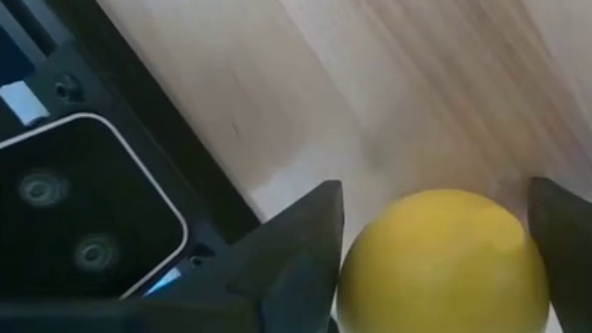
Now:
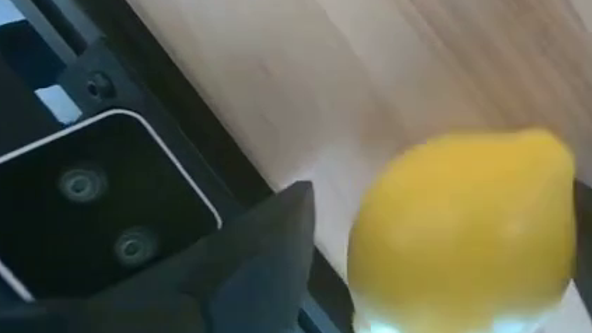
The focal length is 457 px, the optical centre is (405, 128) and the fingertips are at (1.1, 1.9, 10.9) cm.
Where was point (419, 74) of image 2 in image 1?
[390, 94]
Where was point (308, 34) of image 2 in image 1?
[280, 49]
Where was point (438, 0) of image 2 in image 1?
[408, 20]
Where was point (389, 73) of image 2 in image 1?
[363, 94]
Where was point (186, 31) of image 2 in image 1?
[158, 38]
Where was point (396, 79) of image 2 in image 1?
[369, 99]
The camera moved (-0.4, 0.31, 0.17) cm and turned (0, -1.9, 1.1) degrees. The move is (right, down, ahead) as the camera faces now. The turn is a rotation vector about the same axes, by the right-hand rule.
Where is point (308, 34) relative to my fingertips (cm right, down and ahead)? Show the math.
In image 1: (280, 49)
Lens distortion: small, but the parallax is too slight for a reliable depth
Depth by eye ≈ 10.8 cm
Right of the camera = (x − centre x) × depth ÷ focal length = (308 − 405) × 10.8 ÷ 457 = -2.3 cm
Down from the camera = (y − centre y) × depth ÷ focal length = (34 − 128) × 10.8 ÷ 457 = -2.2 cm
Offset = (right, down, depth) − fingertips = (-2.3, -2.2, 10.8) − (1.1, 1.9, 10.9) = (-3.4, -4.1, -0.1) cm
Would the fingertips close on that exact spot? no
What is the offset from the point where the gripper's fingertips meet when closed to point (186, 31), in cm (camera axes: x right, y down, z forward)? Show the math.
In image 1: (158, 38)
Lens distortion: small
With the camera's turn undone = (158, 38) rotated by (0, 1.9, -1.1) degrees = (176, 44)
Shift in y = 44 − 31 = 13 px
Pixels from centre = 44 − 128 = -84 px
Depth = (focal length × move down − pixels from centre × move ahead) ÷ shift = (457 × 0.31 − (-84) × 0.17) ÷ 13 = (141.67 − (-14.28)) ÷ 13 = 155.95 ÷ 13 = 12.0 cm
Right of the camera = (x − centre x) × depth ÷ focal length = (186 − 405) × 12.0 ÷ 457 = -5.8 cm
Down from the camera = (y − centre y) × depth ÷ focal length = (31 − 128) × 12.0 ÷ 457 = -2.5 cm
Offset = (right, down, depth) − fingertips = (-5.8, -2.5, 12.0) − (1.1, 1.9, 10.9) = (-6.9, -4.4, 1.1) cm
Would the fingertips close on that exact spot? no
